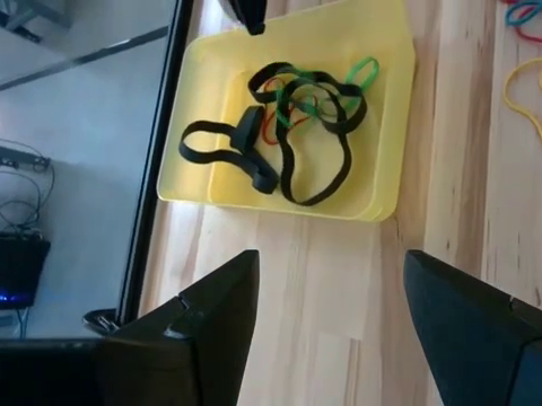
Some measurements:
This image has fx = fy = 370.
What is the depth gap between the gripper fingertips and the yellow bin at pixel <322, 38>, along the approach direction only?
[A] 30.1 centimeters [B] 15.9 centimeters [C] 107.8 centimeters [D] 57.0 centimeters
A
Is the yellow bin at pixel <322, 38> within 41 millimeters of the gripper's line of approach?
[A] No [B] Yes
A
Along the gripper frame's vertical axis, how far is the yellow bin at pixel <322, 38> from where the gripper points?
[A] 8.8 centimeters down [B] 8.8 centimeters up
B
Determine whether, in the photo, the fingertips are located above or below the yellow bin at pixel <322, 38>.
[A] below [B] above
A
